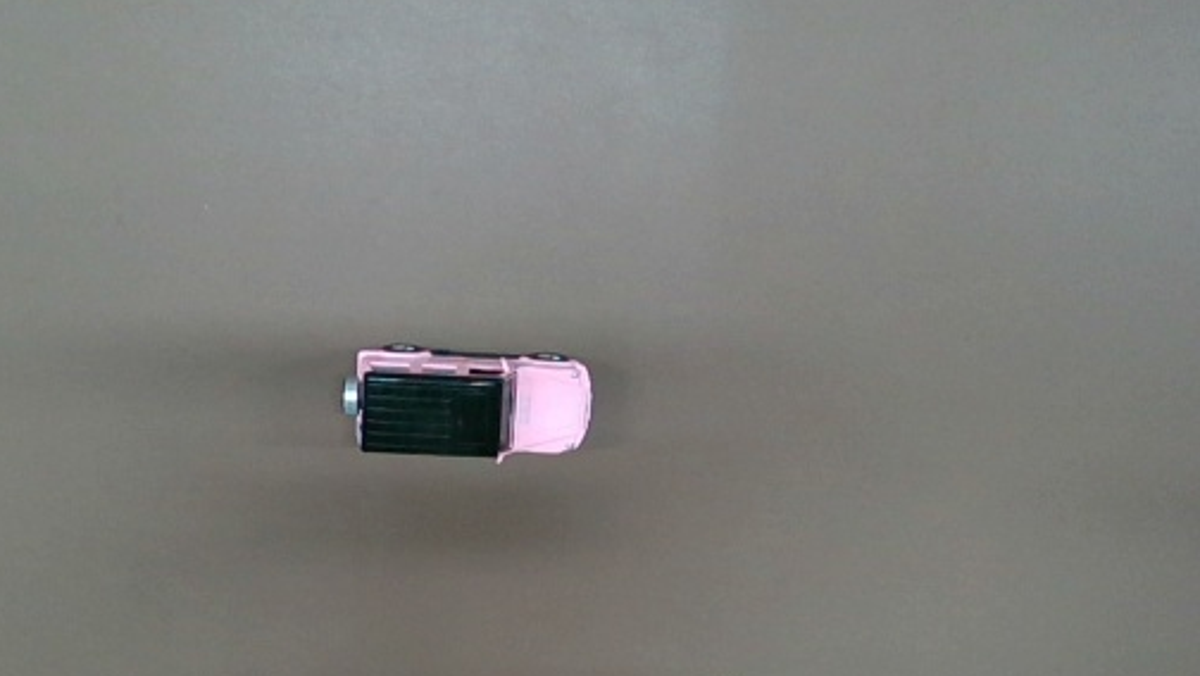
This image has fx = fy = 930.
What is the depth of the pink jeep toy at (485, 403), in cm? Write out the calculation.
Actual size ≈ 13.0 cm
Edges: (343, 394), (588, 411)
Size in the image = √((588 − 343)² + (411 − 394)²) = 246 px
Depth = focal length × actual size / size in the image = 930 × 13.0 / 246 = 49.1 cm
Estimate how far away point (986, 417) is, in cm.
53.6
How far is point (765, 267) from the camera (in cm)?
51.2
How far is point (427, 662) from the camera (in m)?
0.548
